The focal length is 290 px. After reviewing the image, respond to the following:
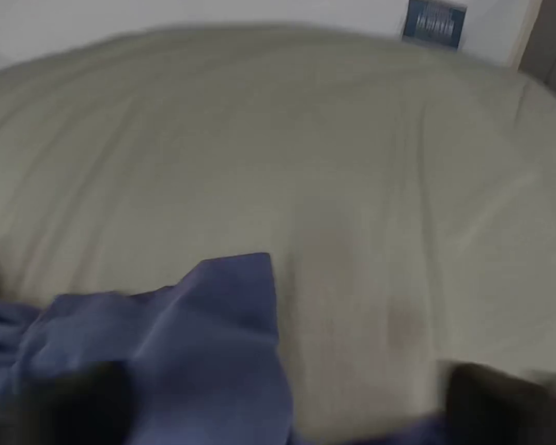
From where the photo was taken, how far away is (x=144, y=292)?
7.30 inches

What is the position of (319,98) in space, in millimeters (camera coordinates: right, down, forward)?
(48, -147, 327)

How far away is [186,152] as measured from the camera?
268 mm

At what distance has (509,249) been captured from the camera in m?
0.20

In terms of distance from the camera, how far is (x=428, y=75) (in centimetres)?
39.3

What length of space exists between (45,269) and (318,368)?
223 mm

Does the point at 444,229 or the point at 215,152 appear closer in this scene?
the point at 444,229

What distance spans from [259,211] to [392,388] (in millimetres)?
156

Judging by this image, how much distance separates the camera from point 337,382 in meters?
0.15

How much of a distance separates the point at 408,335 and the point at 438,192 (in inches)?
5.34

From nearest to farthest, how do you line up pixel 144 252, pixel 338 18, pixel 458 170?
pixel 144 252, pixel 458 170, pixel 338 18

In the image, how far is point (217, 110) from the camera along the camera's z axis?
312mm

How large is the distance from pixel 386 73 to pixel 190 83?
0.28 metres

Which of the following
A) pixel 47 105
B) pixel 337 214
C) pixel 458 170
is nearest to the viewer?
pixel 337 214

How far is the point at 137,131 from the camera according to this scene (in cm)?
29.3

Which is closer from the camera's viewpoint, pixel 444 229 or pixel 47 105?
pixel 444 229

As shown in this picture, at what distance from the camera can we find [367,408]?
142 millimetres

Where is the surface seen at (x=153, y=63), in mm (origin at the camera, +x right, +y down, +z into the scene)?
(-206, -262, 413)

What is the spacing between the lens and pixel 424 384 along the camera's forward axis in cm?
14.7

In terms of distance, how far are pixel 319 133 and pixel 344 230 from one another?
0.12 meters

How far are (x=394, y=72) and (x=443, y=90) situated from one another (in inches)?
3.11

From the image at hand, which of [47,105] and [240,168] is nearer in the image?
[240,168]

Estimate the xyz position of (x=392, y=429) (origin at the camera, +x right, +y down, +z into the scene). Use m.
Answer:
(0.066, 0.119, 0.133)
